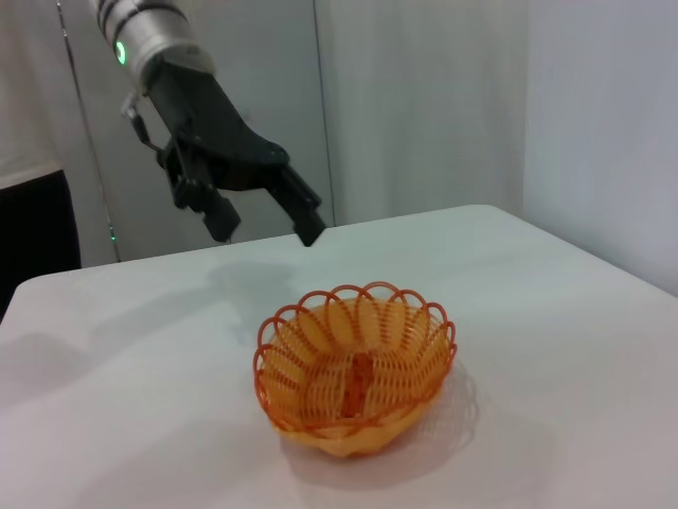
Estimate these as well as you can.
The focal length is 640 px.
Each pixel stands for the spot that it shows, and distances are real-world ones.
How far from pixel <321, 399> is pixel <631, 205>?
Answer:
41.4 cm
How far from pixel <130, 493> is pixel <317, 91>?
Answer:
182.3 cm
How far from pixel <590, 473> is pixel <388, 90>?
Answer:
132.6 cm
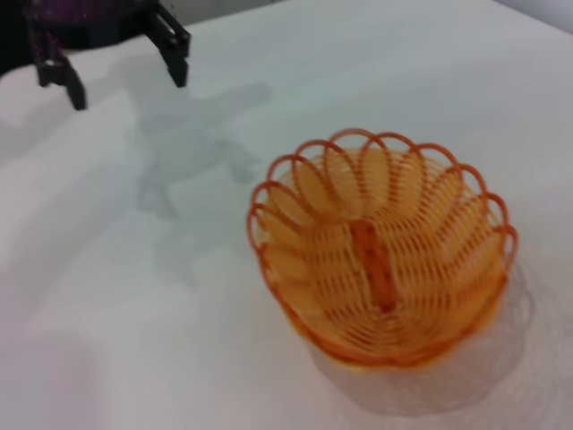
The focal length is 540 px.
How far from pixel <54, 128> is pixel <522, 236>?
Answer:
46.2 cm
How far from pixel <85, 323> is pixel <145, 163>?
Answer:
18.6 cm
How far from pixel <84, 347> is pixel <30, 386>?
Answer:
3.6 cm
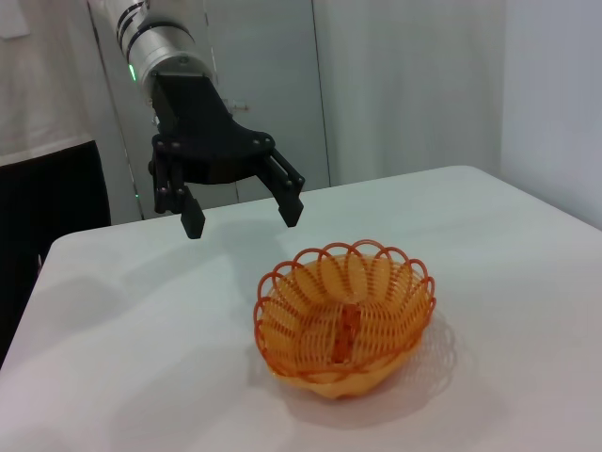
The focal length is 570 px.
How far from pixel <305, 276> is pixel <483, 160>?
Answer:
74.8 cm
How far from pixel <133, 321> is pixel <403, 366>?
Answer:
26.0 cm
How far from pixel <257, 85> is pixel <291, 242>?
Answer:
149.5 cm
